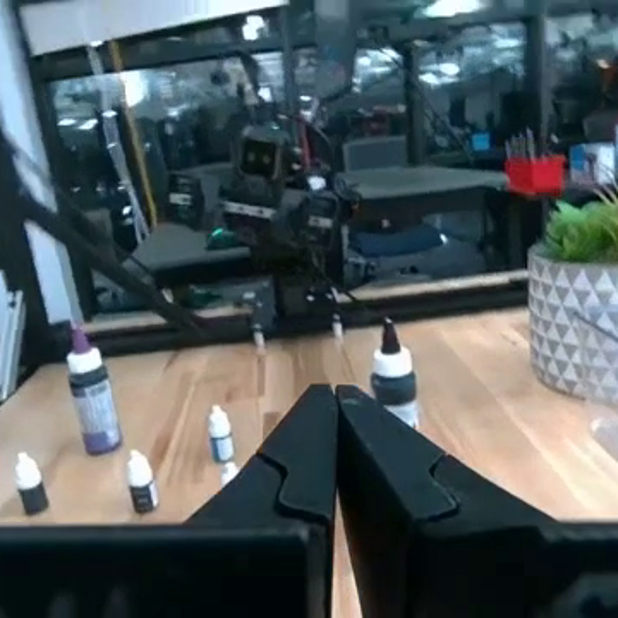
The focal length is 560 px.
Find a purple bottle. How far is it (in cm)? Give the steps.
Location: (91, 388)
Endpoints: (76, 328), (106, 451)
Size in the image = sqrt((106 - 76)^2 + (451 - 328)^2) = 127 px
True size ≈ 11.7 cm
Depth = focal length * true size / size in the image = 560 * 11.7 / 127 = 51.6 cm
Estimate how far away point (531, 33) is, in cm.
298.8
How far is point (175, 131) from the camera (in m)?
2.743
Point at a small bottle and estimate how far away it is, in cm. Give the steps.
Location: (141, 474)
Endpoints: (134, 450), (147, 512)
Size in the image = sqrt((147 - 134)^2 + (512 - 450)^2) = 63 px
True size ≈ 4.8 cm
Depth = focal length * true size / size in the image = 560 * 4.8 / 63 = 42.7 cm
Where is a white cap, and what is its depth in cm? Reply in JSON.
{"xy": [26, 472], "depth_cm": 43.2}
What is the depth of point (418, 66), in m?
2.980
